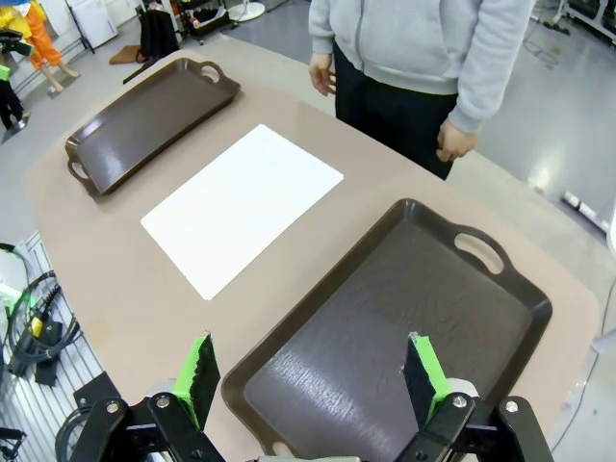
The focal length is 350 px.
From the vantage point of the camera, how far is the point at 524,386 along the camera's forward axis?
0.382m

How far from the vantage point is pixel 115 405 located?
8.2 centimetres

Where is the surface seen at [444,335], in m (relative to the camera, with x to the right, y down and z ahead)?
(0.176, 0.123, 0.425)

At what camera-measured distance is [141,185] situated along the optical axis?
0.610 meters

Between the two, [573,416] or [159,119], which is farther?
[573,416]

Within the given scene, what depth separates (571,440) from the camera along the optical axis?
993 mm

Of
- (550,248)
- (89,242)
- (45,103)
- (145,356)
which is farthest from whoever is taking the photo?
(45,103)

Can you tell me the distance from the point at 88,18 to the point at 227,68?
3421 mm

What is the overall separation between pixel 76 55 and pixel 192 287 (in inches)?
161.95

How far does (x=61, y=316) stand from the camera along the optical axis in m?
0.627

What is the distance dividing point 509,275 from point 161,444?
0.484 meters

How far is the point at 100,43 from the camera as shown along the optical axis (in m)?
2.899

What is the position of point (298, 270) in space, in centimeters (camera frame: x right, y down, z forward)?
(-1.6, 4.1, 49.6)

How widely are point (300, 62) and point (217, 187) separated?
6.598ft

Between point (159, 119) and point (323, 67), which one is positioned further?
point (323, 67)

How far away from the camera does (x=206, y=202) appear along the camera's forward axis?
572mm

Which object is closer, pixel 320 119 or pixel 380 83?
pixel 320 119

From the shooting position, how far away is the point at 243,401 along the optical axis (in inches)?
15.78

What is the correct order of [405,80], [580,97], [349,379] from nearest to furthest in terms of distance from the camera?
[349,379]
[405,80]
[580,97]

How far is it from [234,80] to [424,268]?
557 millimetres

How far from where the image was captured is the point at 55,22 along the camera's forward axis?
8.036 feet

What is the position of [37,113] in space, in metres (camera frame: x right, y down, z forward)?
(-2.668, -1.259, 2.461)

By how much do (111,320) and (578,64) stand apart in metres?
3.784
